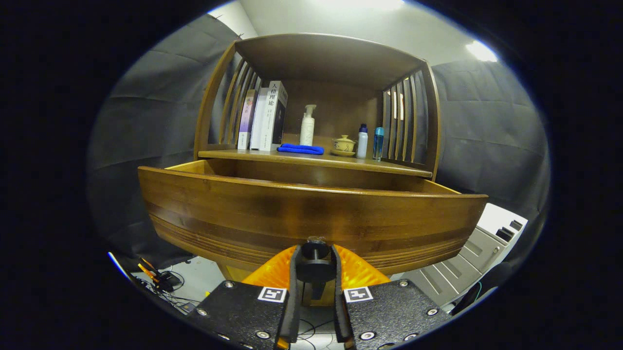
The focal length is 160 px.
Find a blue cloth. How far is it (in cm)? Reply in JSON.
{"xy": [295, 148], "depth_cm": 47.0}
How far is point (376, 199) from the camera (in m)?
0.14
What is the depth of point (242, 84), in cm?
37.2
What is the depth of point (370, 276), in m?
0.08
